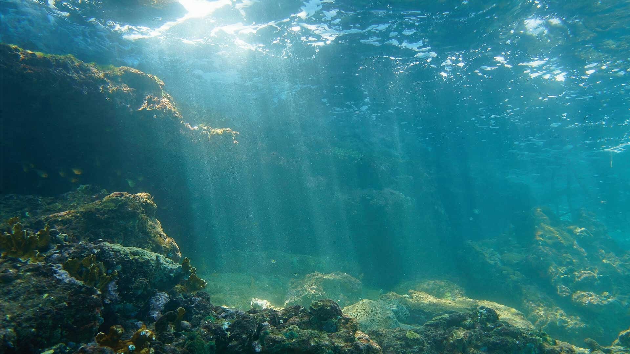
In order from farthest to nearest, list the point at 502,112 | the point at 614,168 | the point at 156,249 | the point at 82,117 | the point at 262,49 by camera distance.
1. the point at 614,168
2. the point at 502,112
3. the point at 262,49
4. the point at 82,117
5. the point at 156,249

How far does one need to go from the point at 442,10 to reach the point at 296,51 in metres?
7.13

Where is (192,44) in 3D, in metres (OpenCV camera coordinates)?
(-6.85, -7.41, 14.27)

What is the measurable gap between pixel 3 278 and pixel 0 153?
26.1 ft

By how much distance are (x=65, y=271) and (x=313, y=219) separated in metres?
12.2

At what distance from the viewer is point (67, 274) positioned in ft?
12.6

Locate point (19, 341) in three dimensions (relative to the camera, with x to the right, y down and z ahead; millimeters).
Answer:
(-3277, 1825, 2840)

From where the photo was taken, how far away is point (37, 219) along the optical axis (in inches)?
241

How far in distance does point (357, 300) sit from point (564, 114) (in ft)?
57.2

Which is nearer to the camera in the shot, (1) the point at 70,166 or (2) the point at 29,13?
(1) the point at 70,166

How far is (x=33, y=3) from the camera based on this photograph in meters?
11.9

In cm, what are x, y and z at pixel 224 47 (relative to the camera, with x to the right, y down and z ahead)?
(-500, -720, 1421)

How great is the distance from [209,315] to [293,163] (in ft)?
35.4

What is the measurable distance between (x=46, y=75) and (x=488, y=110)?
2206 centimetres

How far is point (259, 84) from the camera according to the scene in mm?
18031

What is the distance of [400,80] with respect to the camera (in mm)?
15023

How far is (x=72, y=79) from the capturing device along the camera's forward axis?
28.4ft

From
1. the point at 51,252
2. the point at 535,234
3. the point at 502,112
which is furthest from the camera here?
the point at 535,234

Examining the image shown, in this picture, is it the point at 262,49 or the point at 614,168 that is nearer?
the point at 262,49

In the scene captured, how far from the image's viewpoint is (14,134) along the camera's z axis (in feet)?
27.5

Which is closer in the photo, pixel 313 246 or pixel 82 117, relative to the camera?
pixel 82 117

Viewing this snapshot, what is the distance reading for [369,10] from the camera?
1016 cm

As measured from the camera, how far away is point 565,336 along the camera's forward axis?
41.1 ft
